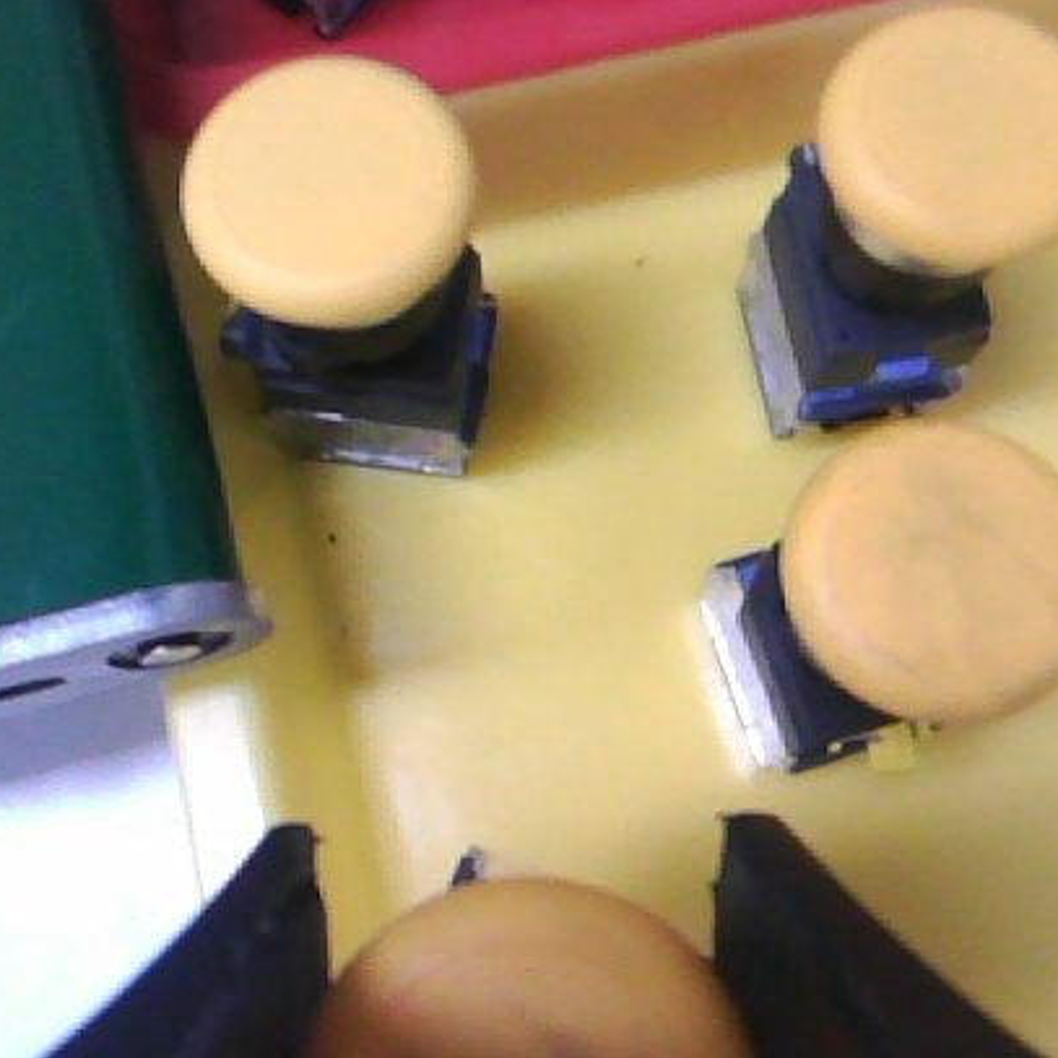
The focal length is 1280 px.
Looking through the camera, the yellow button at pixel x=326, y=198 is about 0.164 m away.
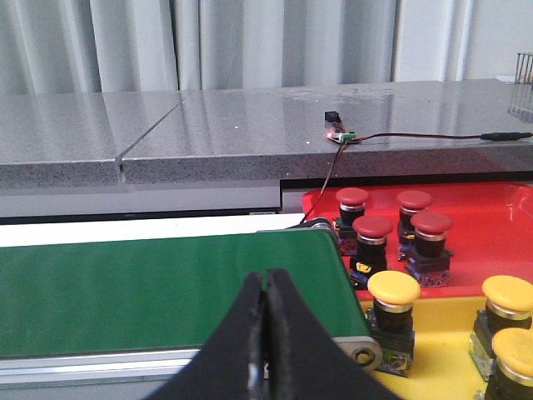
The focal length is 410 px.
Looking through the camera, the yellow button at pixel x=391, y=287 is about 0.309 m away.
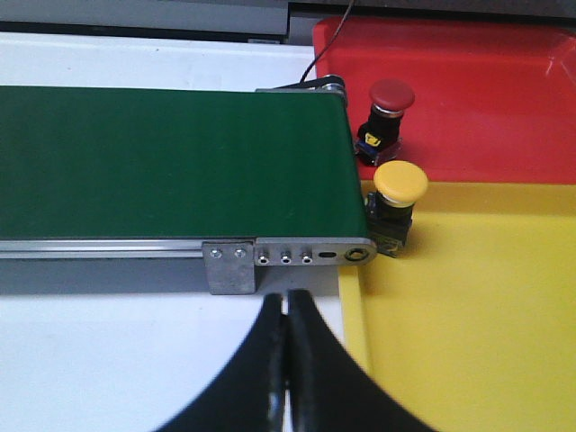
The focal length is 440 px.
Looking through the camera, the red button is about 0.370 m away.
